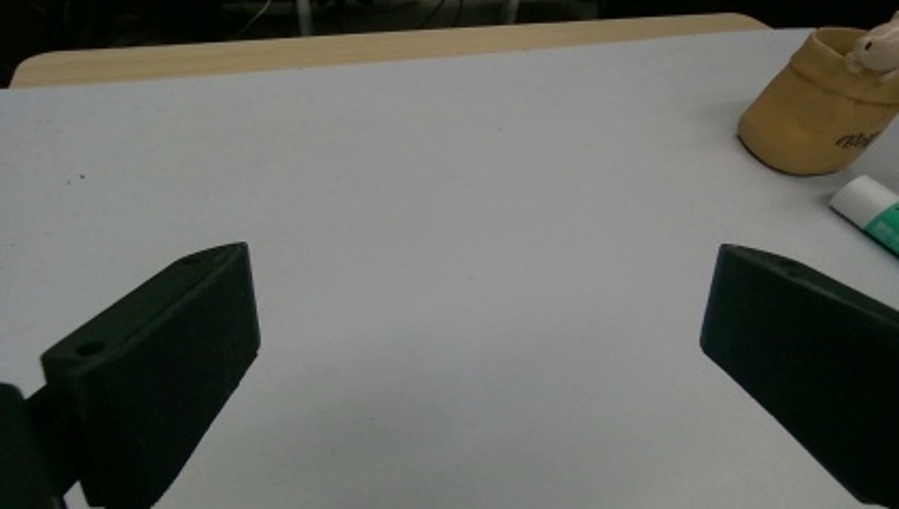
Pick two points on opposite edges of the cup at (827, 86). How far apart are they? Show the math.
Actual span ≈ 7.7 cm
Opposite edges: (792, 55), (880, 132)
Apparent span = √((880 − 792)² + (132 − 55)²) = 117 px
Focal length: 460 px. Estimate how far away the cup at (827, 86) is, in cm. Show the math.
Depth = focal length × actual span / apparent span = 460 × 7.7 / 117 = 30.3 cm
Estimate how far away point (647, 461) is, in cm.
18.3
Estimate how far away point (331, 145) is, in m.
0.29
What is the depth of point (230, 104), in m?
0.31
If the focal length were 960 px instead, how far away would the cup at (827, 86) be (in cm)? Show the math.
Depth = focal length × actual span / apparent span = 960 × 7.7 / 117 = 63.2 cm
